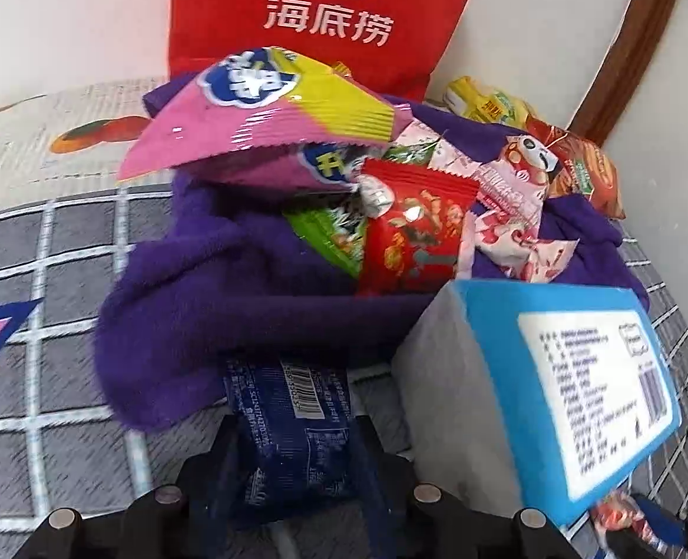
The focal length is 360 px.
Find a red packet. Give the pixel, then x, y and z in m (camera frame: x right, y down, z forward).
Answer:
(412,237), at (0.026, -0.016, 0.137)

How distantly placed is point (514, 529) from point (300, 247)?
0.453 feet

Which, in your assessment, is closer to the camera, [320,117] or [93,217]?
[320,117]

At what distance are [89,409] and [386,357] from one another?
122 mm

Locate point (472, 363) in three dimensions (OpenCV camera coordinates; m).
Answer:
(0.039, 0.024, 0.102)

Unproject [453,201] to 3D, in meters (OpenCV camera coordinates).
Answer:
(0.045, -0.033, 0.143)

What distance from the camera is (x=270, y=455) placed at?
93 mm

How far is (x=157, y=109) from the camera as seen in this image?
0.653ft

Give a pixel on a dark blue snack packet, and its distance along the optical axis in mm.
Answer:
(294,426), 100 mm

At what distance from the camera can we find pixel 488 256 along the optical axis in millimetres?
216

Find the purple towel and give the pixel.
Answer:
[208, 302]

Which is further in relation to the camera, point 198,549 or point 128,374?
point 128,374

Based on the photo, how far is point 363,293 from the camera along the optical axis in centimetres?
15.3

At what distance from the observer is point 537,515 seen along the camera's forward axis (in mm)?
63

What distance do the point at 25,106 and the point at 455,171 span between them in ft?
1.29

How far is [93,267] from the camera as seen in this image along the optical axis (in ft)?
0.45

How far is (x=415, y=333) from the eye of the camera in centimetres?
13.1

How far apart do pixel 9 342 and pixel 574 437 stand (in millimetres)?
216

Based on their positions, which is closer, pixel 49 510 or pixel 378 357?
pixel 49 510

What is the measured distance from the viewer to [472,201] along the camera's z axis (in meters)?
0.15
